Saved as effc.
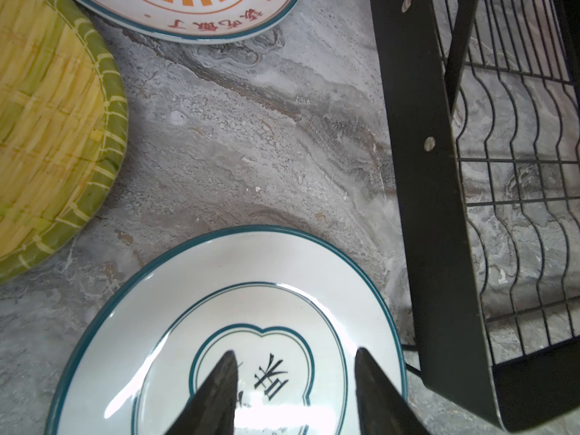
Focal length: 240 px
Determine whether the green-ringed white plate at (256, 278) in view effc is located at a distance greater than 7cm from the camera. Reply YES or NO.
YES
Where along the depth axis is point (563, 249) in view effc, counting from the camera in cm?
Roughly 26.5cm
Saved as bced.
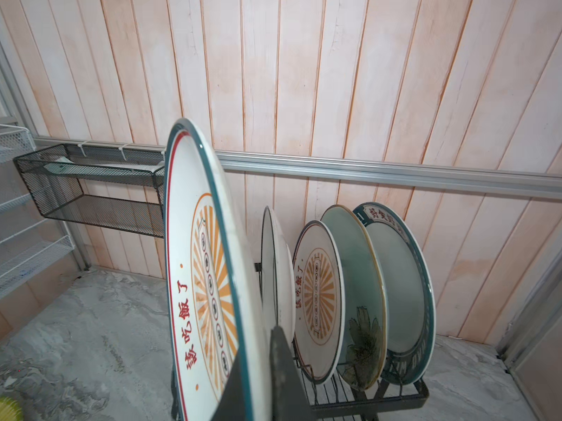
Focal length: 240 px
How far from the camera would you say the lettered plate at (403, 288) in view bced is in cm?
Roughly 27.4cm
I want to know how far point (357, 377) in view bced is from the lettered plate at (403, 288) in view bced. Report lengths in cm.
Roughly 10.3cm
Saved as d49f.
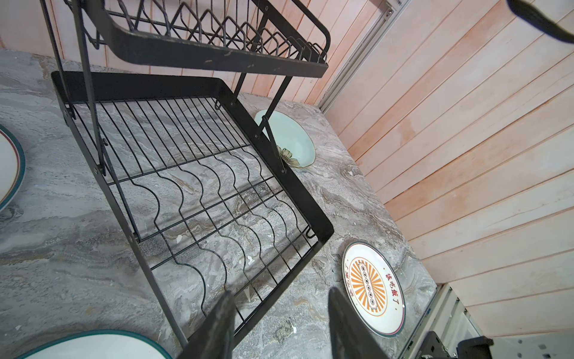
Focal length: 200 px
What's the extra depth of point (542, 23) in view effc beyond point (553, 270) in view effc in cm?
Roughly 6.4cm
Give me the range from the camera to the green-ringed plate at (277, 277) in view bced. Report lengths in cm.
Roughly 21.1cm
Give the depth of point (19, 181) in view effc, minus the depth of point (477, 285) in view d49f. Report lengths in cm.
-43.8cm
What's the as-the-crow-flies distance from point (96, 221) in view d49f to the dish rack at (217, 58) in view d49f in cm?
Roughly 26.2cm
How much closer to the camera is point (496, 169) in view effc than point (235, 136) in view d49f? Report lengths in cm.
23.0cm
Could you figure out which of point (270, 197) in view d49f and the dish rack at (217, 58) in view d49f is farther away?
Point (270, 197) in view d49f
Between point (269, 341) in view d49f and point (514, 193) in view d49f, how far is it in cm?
Roughly 66.8cm
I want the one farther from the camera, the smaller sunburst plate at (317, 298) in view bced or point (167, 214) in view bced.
The smaller sunburst plate at (317, 298) in view bced
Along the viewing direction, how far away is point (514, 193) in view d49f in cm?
Roughly 50.4cm
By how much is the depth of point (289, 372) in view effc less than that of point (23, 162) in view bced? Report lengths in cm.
27.2cm
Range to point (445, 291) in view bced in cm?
Roughly 57.8cm
